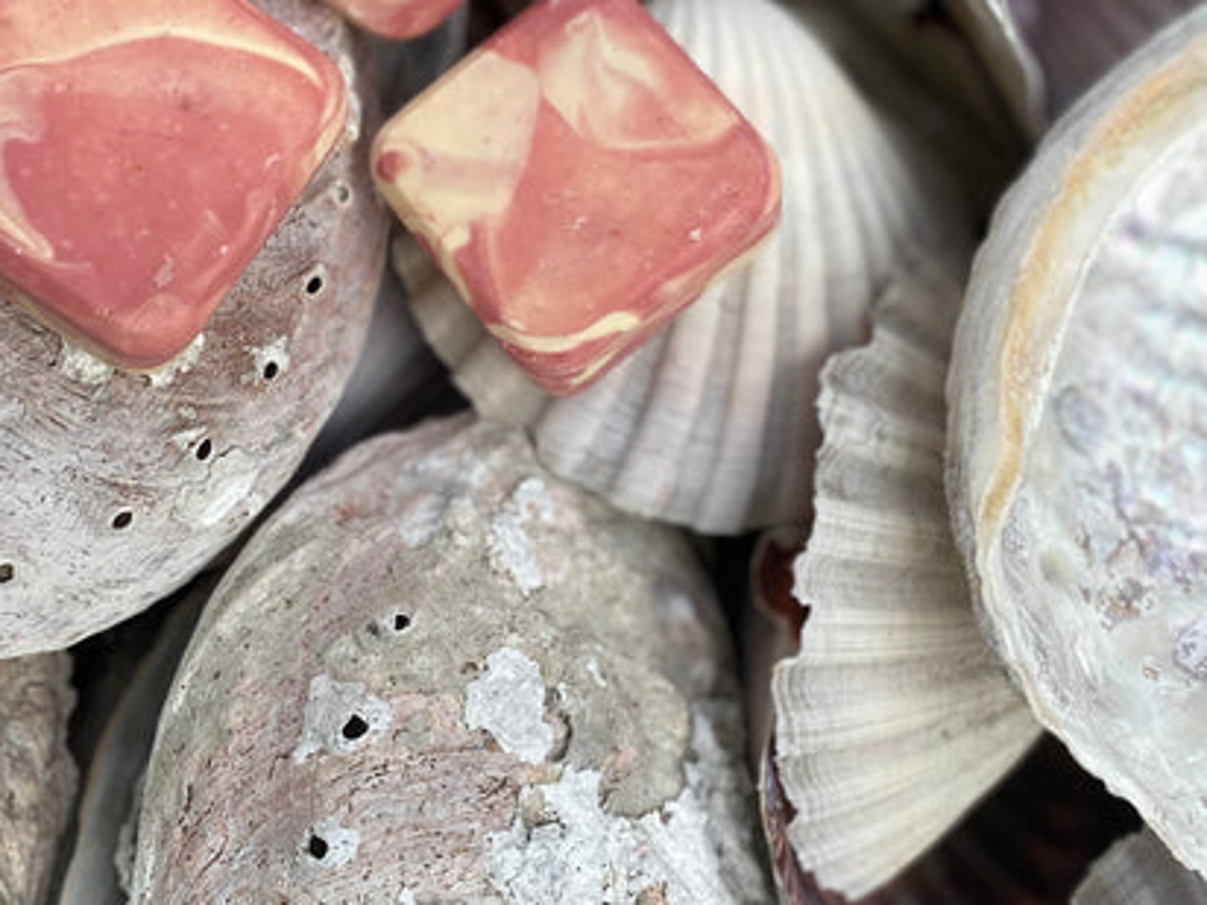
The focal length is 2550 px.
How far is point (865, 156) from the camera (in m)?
0.412
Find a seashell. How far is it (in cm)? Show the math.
Location: (892, 616)
Opposite edges: (868, 891), (909, 270)
Apparent size = √((909 - 868)² + (891 - 270)²) = 622 px
True size ≈ 9.3 cm
Depth = focal length · true size / apparent size = 2550 · 9.3 / 622 = 38.1 cm
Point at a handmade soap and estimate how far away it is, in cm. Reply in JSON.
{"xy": [109, 136], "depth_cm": 32.3}
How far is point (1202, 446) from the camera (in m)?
0.388
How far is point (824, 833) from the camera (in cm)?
37.9
